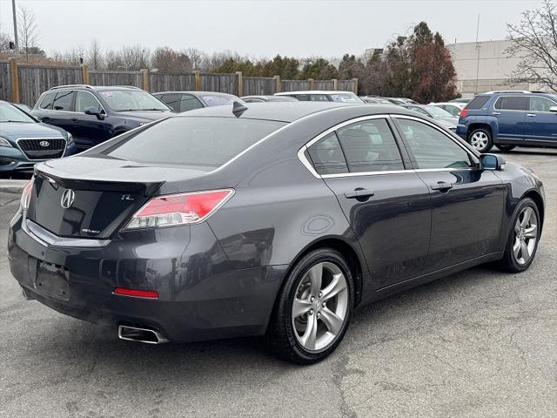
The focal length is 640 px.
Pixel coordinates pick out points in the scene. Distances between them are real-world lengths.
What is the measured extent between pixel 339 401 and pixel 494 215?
2587 millimetres

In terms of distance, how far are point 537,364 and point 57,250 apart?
2.85 m

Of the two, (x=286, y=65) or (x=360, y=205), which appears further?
(x=286, y=65)

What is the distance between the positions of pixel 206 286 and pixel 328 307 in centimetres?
99

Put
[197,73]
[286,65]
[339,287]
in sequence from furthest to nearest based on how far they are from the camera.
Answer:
[286,65], [197,73], [339,287]

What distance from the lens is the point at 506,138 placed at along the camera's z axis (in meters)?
17.9

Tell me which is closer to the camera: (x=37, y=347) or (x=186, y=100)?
(x=37, y=347)

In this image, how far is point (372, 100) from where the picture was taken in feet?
76.3

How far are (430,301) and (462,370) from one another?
1.28 m

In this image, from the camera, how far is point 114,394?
11.1ft

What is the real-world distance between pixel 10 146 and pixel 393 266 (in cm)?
814

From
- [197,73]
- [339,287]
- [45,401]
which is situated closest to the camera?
[45,401]

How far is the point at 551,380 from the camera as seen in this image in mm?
3611

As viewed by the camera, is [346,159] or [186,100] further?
[186,100]

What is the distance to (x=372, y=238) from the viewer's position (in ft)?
13.4

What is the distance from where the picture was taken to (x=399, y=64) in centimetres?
4284

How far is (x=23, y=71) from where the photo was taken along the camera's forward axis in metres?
21.8

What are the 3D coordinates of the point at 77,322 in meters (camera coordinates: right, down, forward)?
(-1.39, 0.79, 4.45)

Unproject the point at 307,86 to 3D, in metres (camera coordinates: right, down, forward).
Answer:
(1.50, -6.27, 32.91)

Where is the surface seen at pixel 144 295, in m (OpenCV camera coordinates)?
(-0.67, 0.43, 3.20)

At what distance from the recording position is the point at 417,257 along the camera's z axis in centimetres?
448

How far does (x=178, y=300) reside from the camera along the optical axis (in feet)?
10.6

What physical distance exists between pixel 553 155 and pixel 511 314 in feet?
48.5
